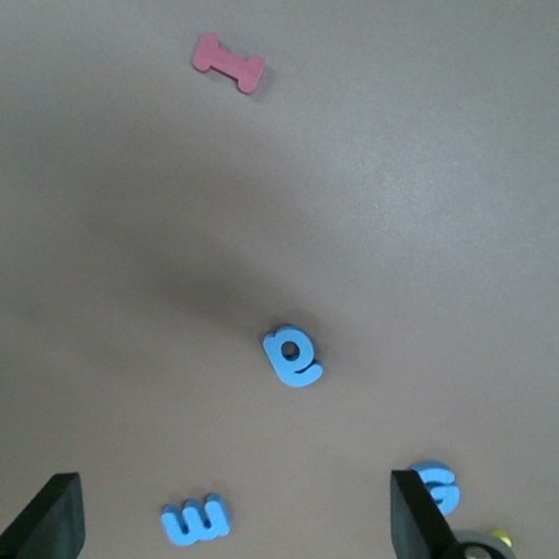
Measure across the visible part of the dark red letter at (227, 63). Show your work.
True span ~ 3.4 cm
Edges: (197, 48), (261, 80)
Span in the image = sqrt((261 - 197)**2 + (80 - 48)**2) = 72 px
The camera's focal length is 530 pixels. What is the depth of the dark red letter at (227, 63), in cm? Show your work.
Distance from the camera = focal length * true span / span in the image = 530 * 3.4 / 72 = 25.0 cm
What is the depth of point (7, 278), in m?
0.280
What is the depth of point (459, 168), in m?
0.259
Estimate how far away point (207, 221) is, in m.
0.269
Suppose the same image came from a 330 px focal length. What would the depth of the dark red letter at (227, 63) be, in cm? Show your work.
Distance from the camera = focal length * true span / span in the image = 330 * 3.4 / 72 = 15.6 cm
